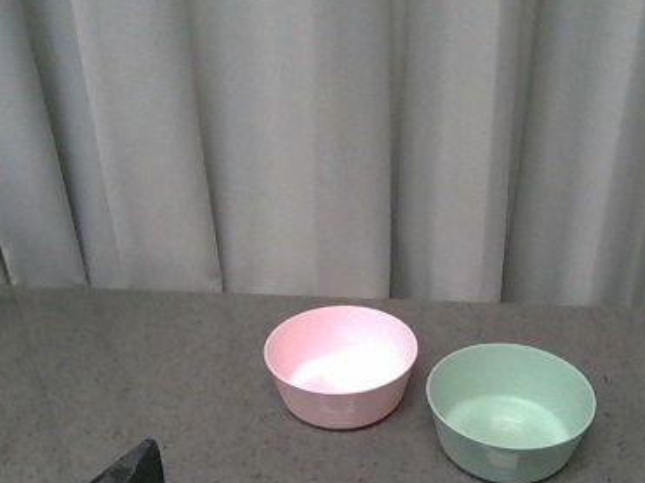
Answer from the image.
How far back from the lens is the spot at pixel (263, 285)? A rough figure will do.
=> Approximately 74 cm.
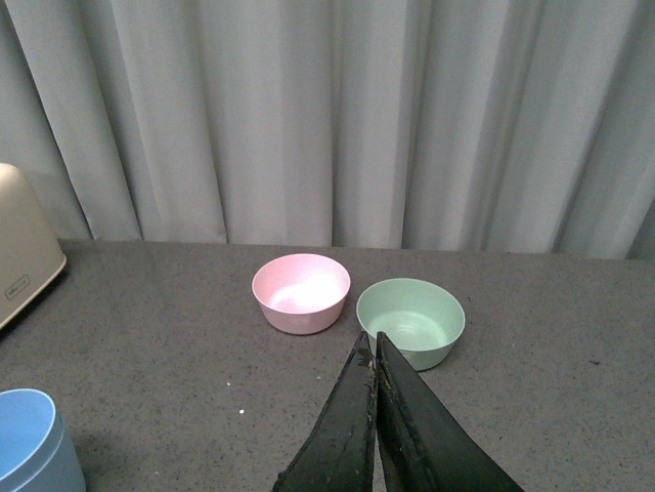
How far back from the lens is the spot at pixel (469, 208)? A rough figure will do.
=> Approximately 63 cm.
